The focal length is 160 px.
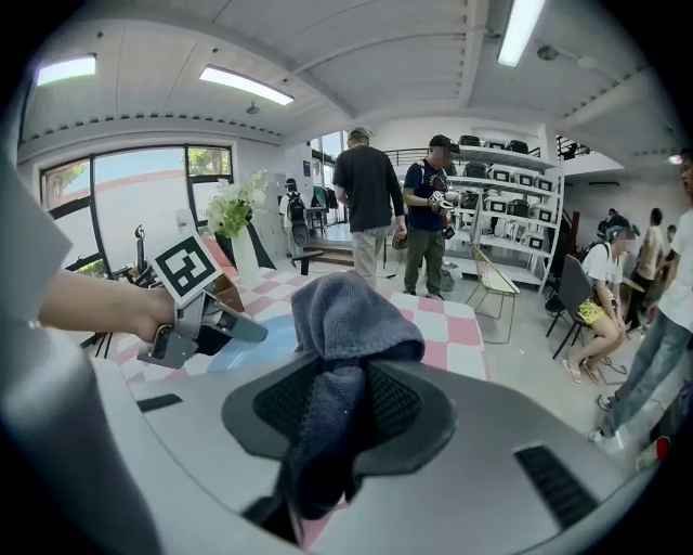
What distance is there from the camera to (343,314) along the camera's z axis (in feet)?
0.29

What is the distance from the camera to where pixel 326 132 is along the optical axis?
2.72 m

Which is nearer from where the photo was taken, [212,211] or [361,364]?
[361,364]

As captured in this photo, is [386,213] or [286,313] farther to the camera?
[386,213]

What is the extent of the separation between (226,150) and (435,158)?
3.83 m

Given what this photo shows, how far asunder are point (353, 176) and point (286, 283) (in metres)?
0.94

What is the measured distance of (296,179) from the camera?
3915mm

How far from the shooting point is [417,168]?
44.84 inches

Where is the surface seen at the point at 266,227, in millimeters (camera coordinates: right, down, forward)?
(-1562, -951, 3067)

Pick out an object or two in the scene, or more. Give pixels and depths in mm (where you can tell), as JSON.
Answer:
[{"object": "plate", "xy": [251, 345]}, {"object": "cloth", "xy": [340, 324], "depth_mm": 86}]

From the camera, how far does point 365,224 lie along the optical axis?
3.762 ft

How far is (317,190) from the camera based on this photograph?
446.5cm

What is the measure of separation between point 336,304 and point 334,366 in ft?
0.12

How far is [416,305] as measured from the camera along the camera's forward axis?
37.3 centimetres

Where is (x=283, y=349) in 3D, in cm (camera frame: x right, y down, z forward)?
(-10.1, 12.5, 24.8)

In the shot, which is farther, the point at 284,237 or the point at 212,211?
the point at 284,237

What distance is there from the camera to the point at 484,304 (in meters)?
1.57

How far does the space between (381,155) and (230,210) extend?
1150mm
